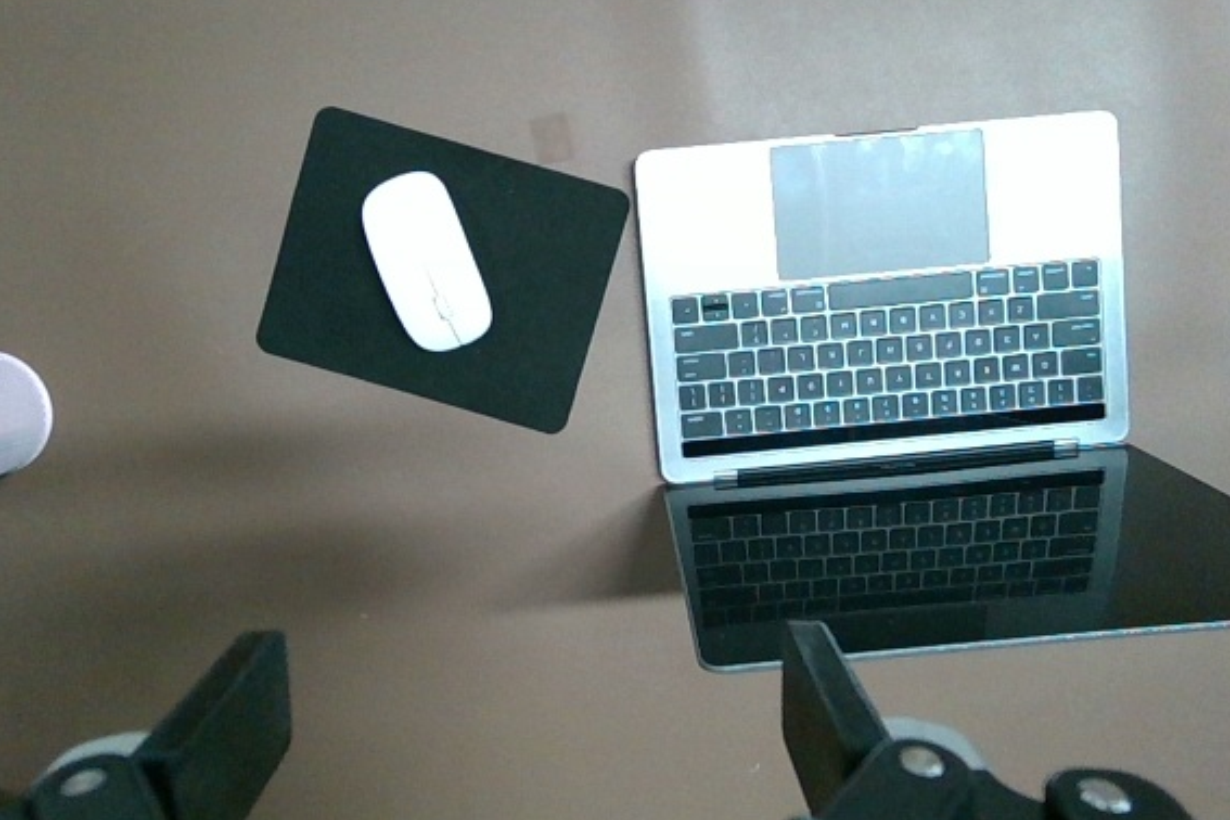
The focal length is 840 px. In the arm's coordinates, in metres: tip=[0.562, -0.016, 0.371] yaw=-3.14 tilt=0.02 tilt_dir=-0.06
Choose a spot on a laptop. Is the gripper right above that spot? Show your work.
Laptop: pixel (886, 298)
Where the gripper would land: (587, 374)
Gap right in the image ≈ 0.189 m
Gap up in the image ≈ 0.046 m
Image right, in the arm's axes = (cos(yaw), sin(yaw)) = (cos(-3.14), sin(-3.14)) = (-1.000, -0.002)
Image up, in the arm's axes = (-sin(yaw), cos(yaw)) = (0.002, -1.000)
Move = gap right * image right + gap up * image up = 0.189 * (-1.000, -0.002) + 0.046 * (0.002, -1.000) = (-0.189, -0.046) m
New position = tip + move = (0.562, -0.016) + (-0.189, -0.046) = (0.373, -0.062) m
Distance to move = sqrt((-0.189)^2 + (-0.046)^2) = 0.195 m
Lined up (within 0.02 m)? 0.195 >= 0.02, so no
